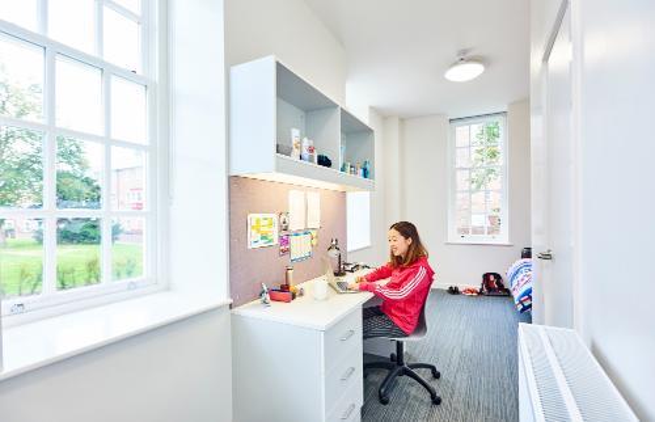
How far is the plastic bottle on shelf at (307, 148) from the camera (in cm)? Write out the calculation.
Edges: (307, 137), (307, 161)
Actual size ≈ 14.5 cm
Apparent size = 161 - 137 = 24 px
Focal length ≈ 310 px
Depth = focal length * actual size / apparent size = 310 * 14.5 / 24 = 187.3 cm
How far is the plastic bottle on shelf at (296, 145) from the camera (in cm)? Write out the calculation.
Edges: (295, 128), (295, 158)
Actual size ≈ 17.7 cm
Apparent size = 158 - 128 = 30 px
Depth = focal length * actual size / apparent size = 310 * 17.7 / 30 = 182.9 cm
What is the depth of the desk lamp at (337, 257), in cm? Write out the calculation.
Edges: (331, 238), (340, 276)
Actual size ≈ 31.3 cm
Apparent size = sqrt((340 - 331)^2 + (276 - 238)^2) = 39 px
Depth = focal length * actual size / apparent size = 310 * 31.3 / 39 = 248.8 cm
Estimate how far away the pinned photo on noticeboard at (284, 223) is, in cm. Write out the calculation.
Edges: (283, 211), (284, 232)
Actual size ≈ 13.7 cm
Apparent size = sqrt((284 - 283)^2 + (232 - 211)^2) = 21 px
Depth = focal length * actual size / apparent size = 310 * 13.7 / 21 = 202.2 cm
